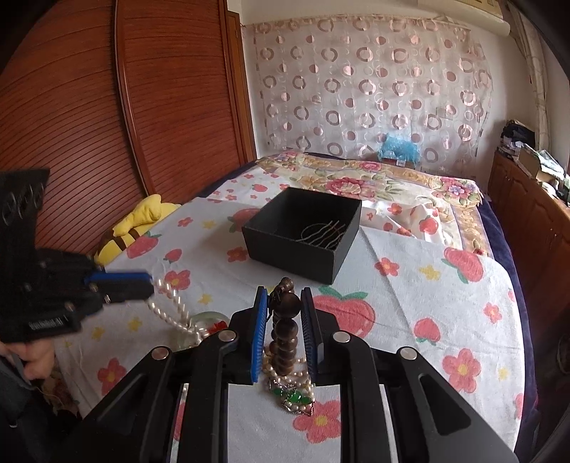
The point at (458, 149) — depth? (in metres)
1.358 m
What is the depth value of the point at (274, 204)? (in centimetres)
33.8 cm
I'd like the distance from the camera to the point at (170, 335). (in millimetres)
219 mm
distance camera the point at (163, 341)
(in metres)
0.213 m
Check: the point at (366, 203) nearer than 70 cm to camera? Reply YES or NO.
NO
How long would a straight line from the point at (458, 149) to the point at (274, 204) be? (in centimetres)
200.5 cm
